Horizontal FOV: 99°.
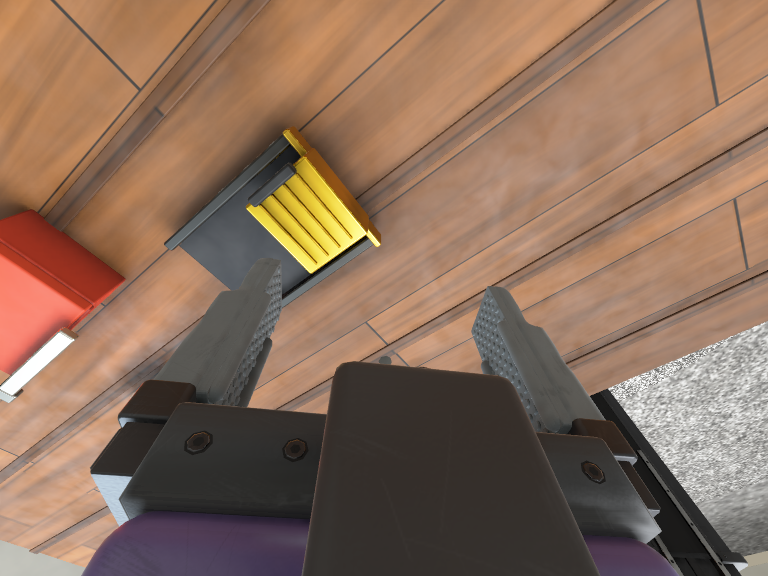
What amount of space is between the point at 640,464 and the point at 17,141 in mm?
1084

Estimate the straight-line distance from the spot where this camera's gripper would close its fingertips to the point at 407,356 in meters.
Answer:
0.243

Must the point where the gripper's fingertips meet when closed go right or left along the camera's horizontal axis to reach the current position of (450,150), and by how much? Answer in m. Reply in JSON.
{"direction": "right", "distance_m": 0.054}

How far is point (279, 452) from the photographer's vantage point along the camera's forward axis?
0.062 meters

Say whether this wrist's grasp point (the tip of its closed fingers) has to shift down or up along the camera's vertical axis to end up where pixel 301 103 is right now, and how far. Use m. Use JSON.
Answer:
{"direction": "up", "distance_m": 0.145}

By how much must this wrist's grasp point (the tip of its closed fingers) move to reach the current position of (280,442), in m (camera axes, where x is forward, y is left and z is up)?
(-0.094, 0.019, -0.025)

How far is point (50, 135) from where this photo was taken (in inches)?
10.26

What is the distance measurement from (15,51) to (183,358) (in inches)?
12.23

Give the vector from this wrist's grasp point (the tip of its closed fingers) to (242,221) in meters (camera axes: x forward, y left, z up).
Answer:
(0.128, 0.122, 0.062)

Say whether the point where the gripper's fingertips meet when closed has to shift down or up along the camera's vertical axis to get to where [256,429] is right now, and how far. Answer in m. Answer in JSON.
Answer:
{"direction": "down", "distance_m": 0.023}

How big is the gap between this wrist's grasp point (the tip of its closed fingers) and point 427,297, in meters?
0.193

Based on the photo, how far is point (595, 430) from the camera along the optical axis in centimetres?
8.9

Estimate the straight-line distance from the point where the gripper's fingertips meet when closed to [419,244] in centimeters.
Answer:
16.6

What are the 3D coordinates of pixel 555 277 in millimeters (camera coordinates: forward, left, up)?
(335, -173, 11)

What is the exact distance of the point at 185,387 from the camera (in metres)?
0.081

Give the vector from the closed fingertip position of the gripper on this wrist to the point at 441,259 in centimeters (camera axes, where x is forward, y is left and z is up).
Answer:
(16.4, -5.6, 3.2)

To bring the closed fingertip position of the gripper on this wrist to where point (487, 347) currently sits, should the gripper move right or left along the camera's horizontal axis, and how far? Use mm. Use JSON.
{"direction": "right", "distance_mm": 46}

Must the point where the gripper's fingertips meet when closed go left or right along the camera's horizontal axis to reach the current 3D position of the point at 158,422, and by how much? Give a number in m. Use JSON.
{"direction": "left", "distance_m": 0.050}

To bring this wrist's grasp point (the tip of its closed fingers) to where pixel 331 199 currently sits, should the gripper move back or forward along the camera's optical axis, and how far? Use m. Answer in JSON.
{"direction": "forward", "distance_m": 0.079}

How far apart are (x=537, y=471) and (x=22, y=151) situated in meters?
0.406
